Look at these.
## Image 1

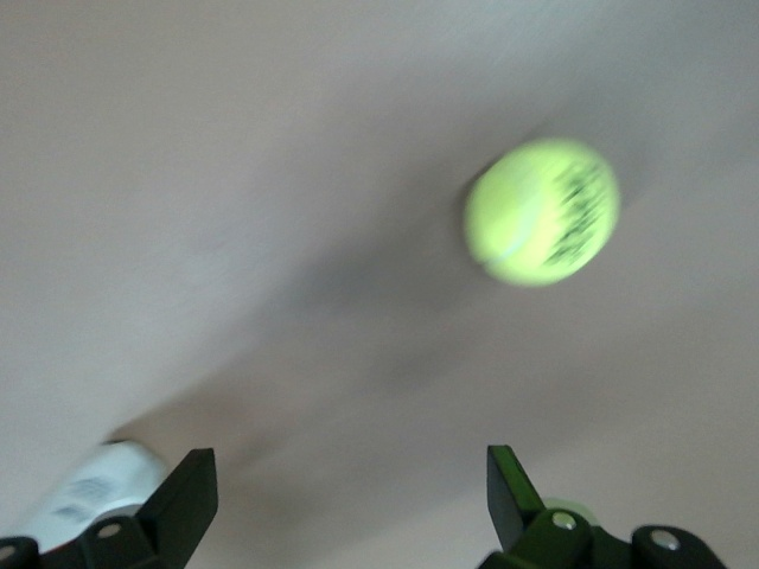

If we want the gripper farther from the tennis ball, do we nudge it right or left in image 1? Left.
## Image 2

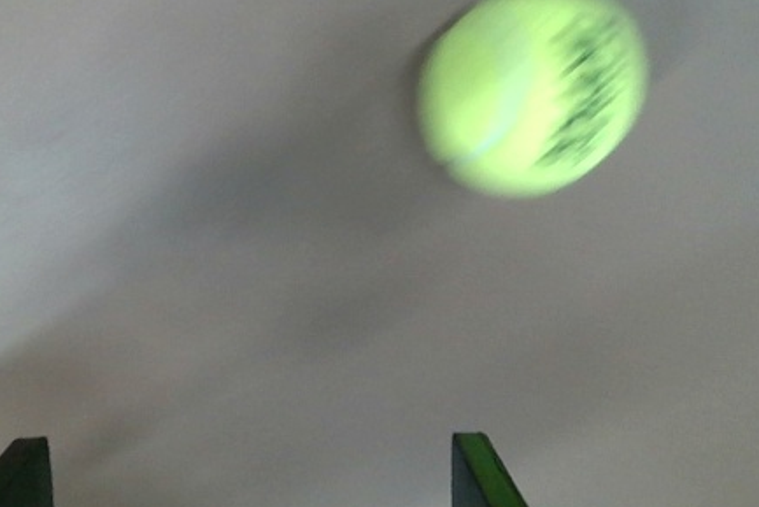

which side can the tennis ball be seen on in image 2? Right.
